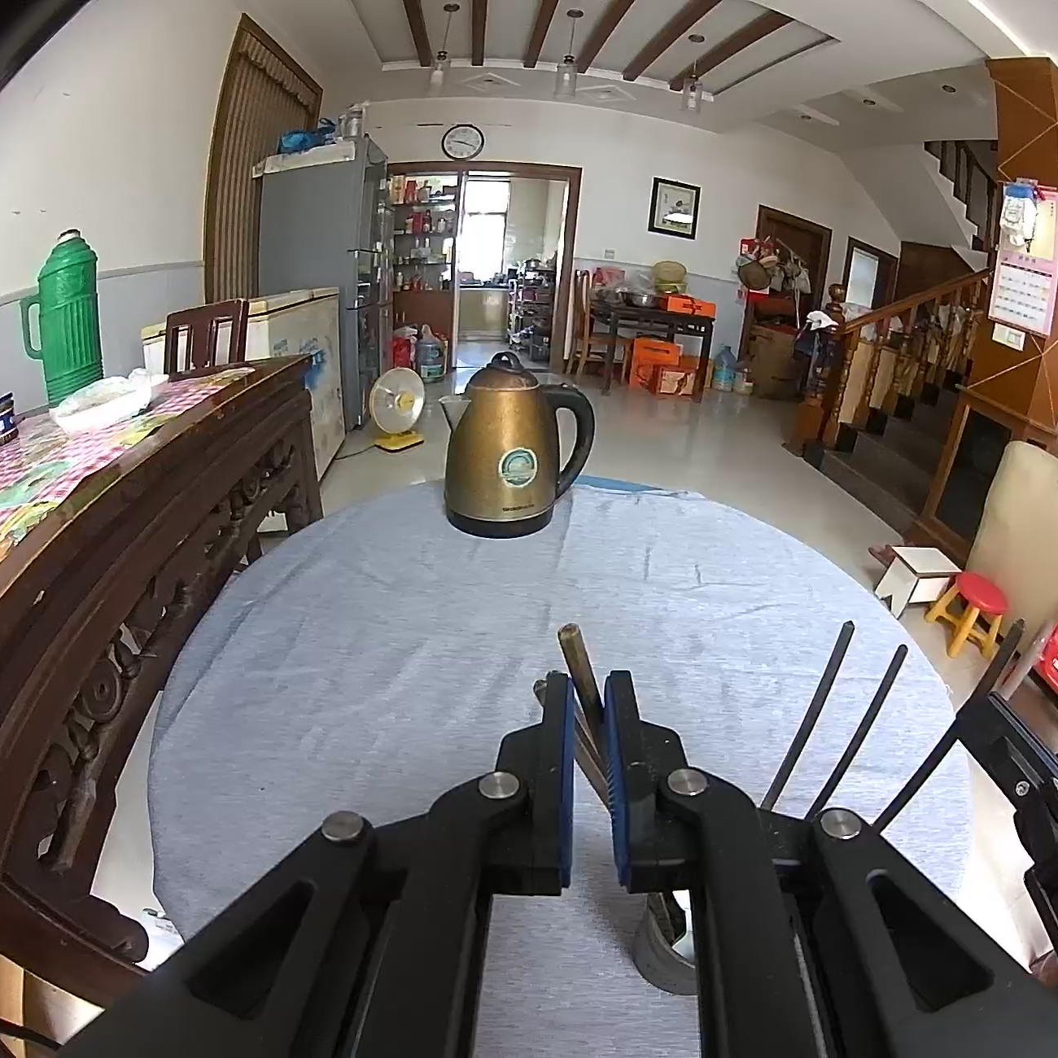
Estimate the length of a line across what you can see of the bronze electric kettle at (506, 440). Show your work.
Real size ~ 22.4 cm
Edges: (459, 529), (539, 381)
Apparent size = sqrt((539 - 459)**2 + (529 - 381)**2) = 168 px
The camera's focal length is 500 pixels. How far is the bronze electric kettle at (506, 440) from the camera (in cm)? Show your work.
Depth = focal length * real size / apparent size = 500 * 22.4 / 168 = 66.7 cm
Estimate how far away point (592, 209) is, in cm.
375.2
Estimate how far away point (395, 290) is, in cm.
374.5
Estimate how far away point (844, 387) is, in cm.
279.7
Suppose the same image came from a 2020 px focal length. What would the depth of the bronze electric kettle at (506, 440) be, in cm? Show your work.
Depth = focal length * real size / apparent size = 2020 * 22.4 / 168 = 269.3 cm
